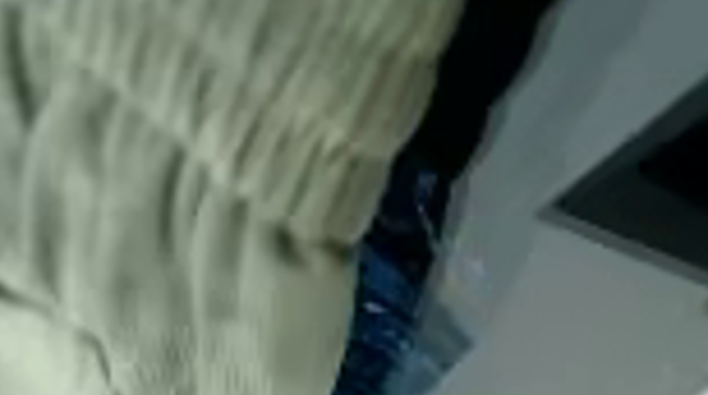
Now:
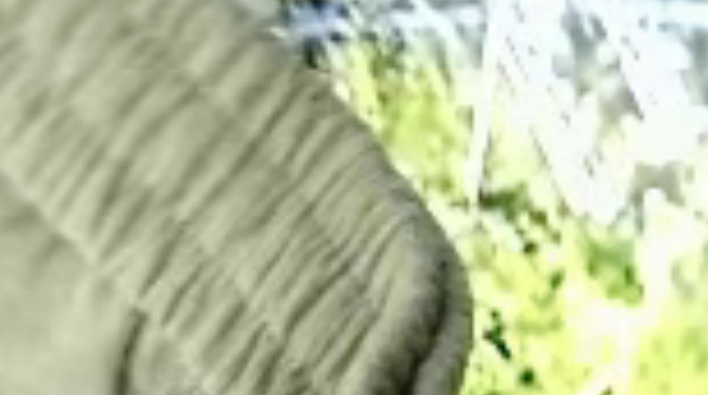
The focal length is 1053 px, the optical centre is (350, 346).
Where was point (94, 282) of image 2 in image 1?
out of view
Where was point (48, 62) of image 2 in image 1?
out of view
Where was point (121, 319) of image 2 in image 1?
out of view
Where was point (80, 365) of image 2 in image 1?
out of view
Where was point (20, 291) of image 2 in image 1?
out of view
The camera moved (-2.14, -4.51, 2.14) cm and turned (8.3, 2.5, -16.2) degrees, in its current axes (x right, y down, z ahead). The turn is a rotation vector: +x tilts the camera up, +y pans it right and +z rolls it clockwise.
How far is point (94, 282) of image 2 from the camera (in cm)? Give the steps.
Same point in image 1: out of view, so can't triangulate
Estimated depth ~ 18.4 cm
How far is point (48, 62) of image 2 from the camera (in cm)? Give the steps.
Same point in image 1: out of view, so can't triangulate
Estimated depth ~ 17.2 cm
